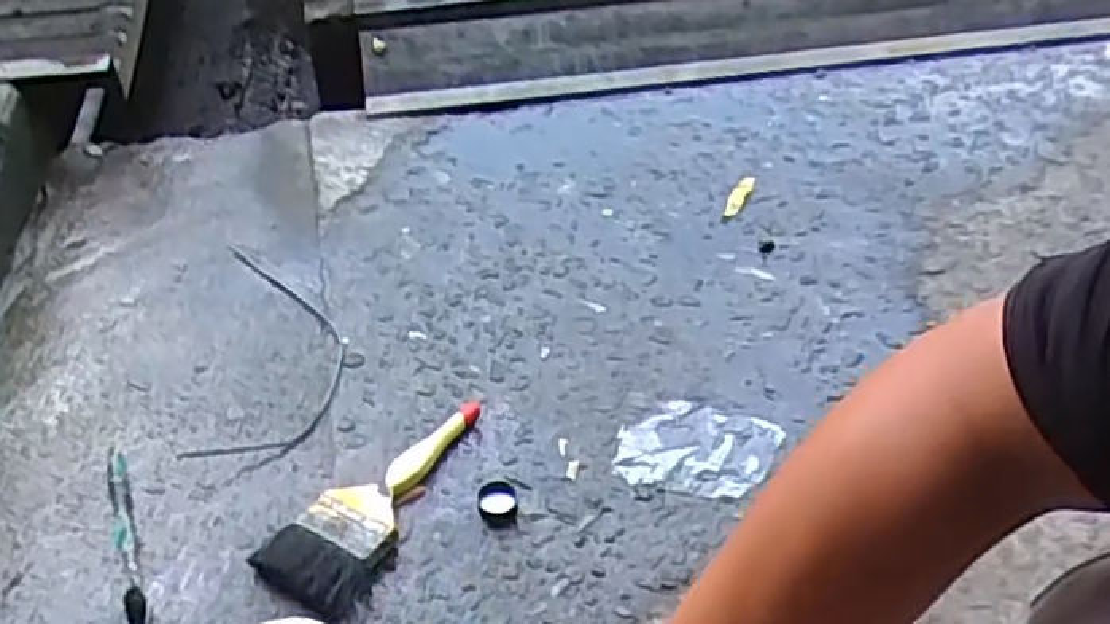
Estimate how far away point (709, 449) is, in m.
0.789
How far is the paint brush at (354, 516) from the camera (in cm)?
74.9
